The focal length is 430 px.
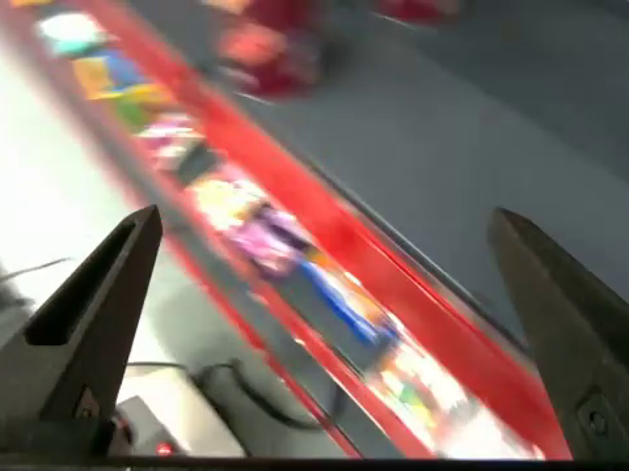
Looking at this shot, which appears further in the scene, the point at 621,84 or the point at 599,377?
the point at 621,84

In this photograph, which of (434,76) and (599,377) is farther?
(434,76)

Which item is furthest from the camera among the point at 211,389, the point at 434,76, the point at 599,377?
the point at 211,389

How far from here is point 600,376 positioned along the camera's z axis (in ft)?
0.258

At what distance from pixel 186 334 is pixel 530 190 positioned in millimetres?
1010

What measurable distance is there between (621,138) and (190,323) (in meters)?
1.033

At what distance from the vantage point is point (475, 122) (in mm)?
310

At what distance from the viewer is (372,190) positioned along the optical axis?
0.919ft

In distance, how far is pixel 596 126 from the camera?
12.27 inches

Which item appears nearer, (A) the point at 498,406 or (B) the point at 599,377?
(B) the point at 599,377

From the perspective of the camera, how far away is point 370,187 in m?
0.281

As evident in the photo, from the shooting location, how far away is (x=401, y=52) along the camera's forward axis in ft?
1.122

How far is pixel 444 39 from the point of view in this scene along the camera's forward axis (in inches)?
13.80

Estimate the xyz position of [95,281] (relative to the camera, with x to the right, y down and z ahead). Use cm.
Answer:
(-4.7, 1.0, 9.0)

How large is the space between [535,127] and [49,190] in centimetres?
139.2

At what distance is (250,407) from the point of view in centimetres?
106.0

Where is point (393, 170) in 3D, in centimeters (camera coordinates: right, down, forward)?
(5.1, -4.2, 28.8)

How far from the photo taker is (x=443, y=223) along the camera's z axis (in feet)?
0.888

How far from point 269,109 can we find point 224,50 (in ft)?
0.245

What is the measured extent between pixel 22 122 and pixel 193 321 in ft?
3.054

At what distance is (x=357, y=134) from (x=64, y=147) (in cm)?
135.8

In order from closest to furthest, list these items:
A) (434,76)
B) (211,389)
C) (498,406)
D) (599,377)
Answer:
1. (599,377)
2. (498,406)
3. (434,76)
4. (211,389)

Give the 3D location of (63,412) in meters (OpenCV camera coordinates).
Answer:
(-0.040, 0.028, 0.066)
